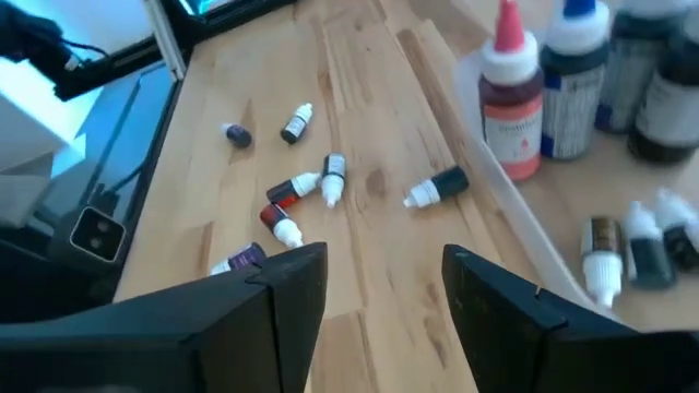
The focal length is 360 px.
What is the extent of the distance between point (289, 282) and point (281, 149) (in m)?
0.299

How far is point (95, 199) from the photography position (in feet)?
1.155

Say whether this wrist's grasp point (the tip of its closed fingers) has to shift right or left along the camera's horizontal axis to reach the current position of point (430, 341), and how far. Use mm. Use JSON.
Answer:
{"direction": "right", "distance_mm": 33}

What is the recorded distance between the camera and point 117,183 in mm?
401

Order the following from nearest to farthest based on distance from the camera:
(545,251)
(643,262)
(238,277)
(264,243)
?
(238,277) < (643,262) < (545,251) < (264,243)

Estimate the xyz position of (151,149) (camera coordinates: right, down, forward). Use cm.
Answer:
(-25.8, -6.1, 44.4)

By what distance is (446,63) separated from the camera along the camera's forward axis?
0.357 metres

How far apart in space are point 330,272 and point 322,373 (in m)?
0.067

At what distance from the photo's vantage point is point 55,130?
2481 millimetres

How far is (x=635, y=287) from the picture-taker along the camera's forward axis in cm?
18.7

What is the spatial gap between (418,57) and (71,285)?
0.413 meters

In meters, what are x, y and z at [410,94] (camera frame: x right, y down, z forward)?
(0.053, -0.100, 0.346)

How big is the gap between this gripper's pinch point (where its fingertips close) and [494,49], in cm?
14.0

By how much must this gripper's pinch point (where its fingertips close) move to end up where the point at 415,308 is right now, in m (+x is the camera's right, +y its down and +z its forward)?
(0.027, 0.051, 0.111)

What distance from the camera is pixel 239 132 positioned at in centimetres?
37.7

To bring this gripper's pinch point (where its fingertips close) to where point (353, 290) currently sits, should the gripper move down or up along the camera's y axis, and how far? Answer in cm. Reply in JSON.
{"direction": "down", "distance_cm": 4.5}

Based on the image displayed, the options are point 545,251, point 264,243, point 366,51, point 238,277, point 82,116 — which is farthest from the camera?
point 82,116

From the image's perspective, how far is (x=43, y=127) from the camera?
2416 mm

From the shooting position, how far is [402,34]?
16.35 inches

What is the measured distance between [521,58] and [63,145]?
325.9 cm

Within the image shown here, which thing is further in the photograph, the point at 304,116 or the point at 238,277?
the point at 304,116

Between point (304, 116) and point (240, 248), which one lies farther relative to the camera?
point (304, 116)

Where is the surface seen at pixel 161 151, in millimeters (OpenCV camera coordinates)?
(-240, -57, 435)

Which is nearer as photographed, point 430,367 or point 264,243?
point 430,367

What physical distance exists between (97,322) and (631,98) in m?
0.278

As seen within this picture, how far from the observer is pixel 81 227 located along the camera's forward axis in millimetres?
304

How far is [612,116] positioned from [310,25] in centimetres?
40.9
